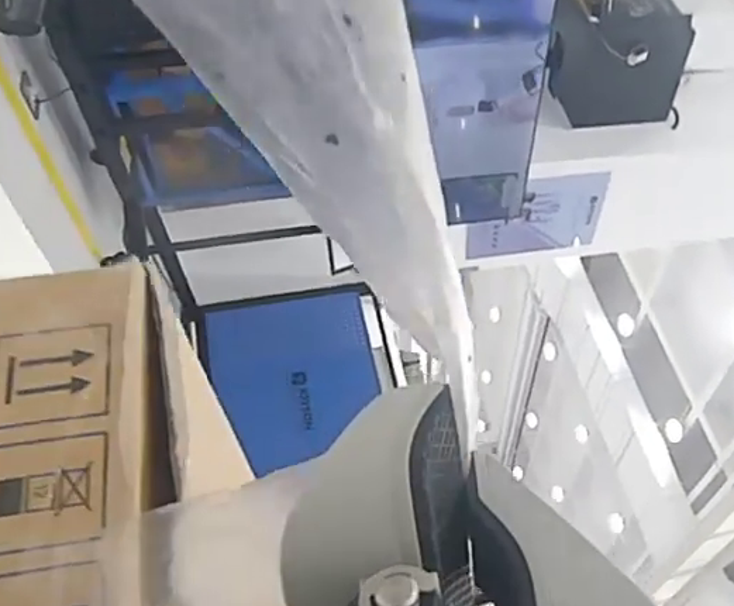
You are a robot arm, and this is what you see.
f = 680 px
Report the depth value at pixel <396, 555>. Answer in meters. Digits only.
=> 0.105
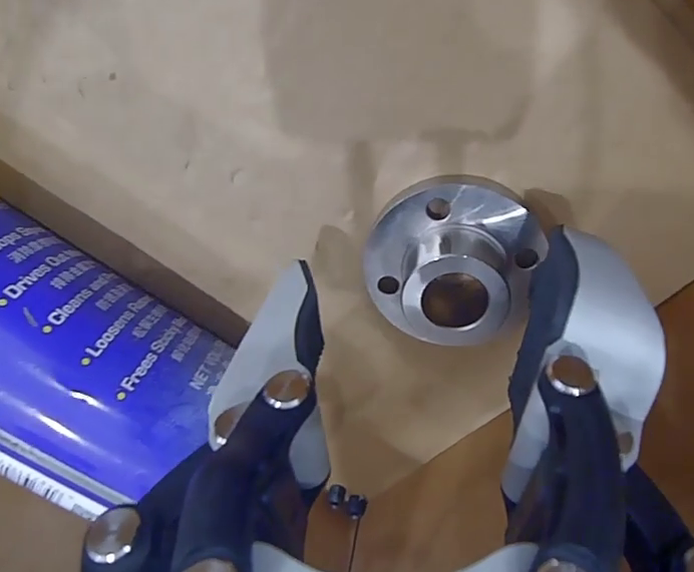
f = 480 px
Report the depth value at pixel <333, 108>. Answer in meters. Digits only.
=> 0.131
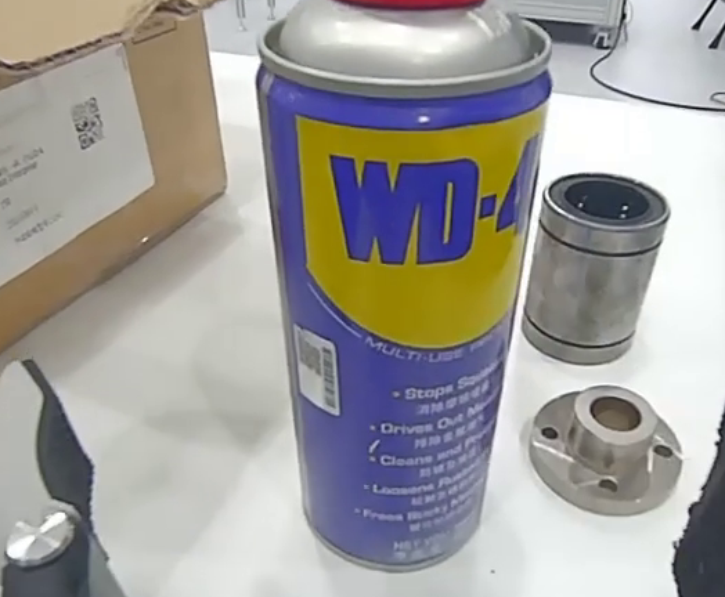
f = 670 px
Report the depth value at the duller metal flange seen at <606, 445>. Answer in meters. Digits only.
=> 0.223
